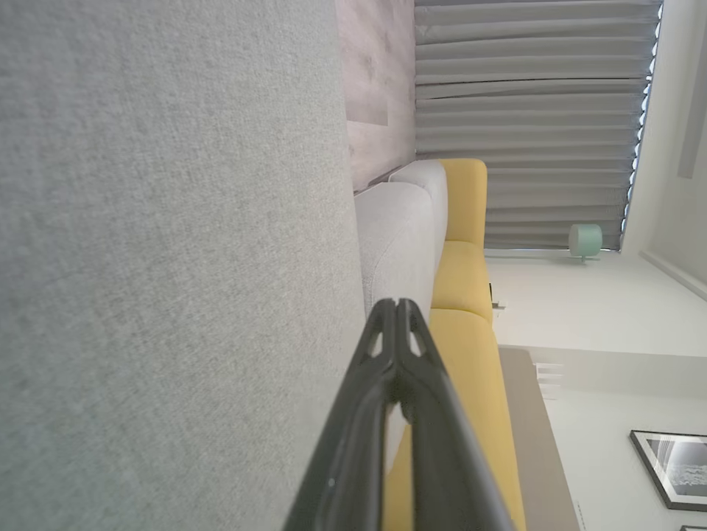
Of pixel <62, 35> and pixel <496, 448>, which sits deeper in the scene? -> For pixel <62, 35> versus pixel <496, 448>, the deeper object is pixel <496, 448>.
Is pixel <239, 220> farther from the camera than pixel <607, 188>? Answer yes or no. -> no
Estimate depth: pixel <565, 305>. -> Pixel <565, 305> sits 7.5 feet from the camera.
For pixel <372, 24> and pixel <613, 251>, whose distance to the camera is larger? -> Of pixel <372, 24> and pixel <613, 251>, the more distant from the viewpoint is pixel <613, 251>.
Estimate how far pixel <62, 35> lies from pixel <239, 220> in the physical scene. -> The actual distance between pixel <239, 220> and pixel <62, 35> is close to 0.3 feet.
